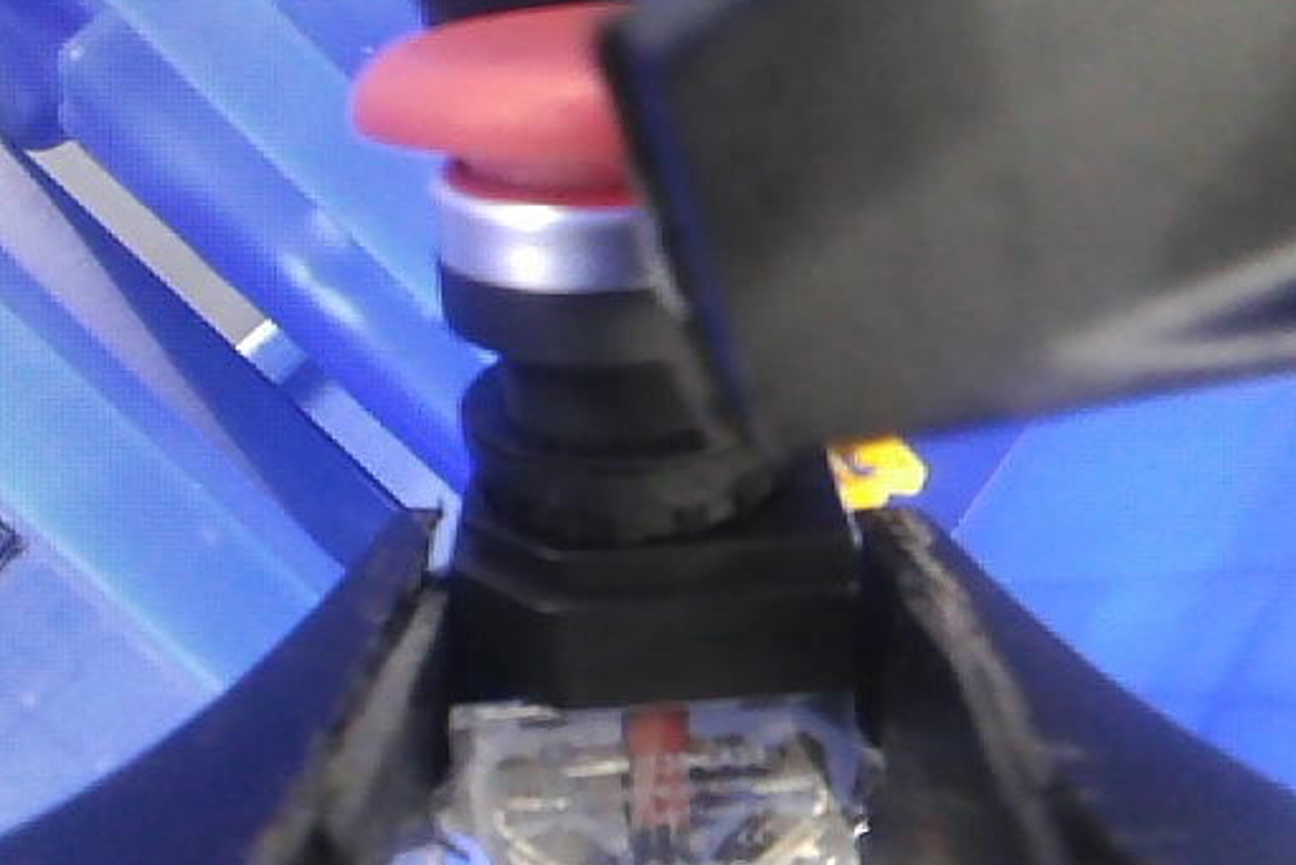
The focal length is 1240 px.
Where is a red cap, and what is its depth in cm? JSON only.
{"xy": [500, 90], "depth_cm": 8.7}
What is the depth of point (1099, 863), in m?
0.067
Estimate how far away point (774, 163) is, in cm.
6.8
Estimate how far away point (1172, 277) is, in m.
0.065
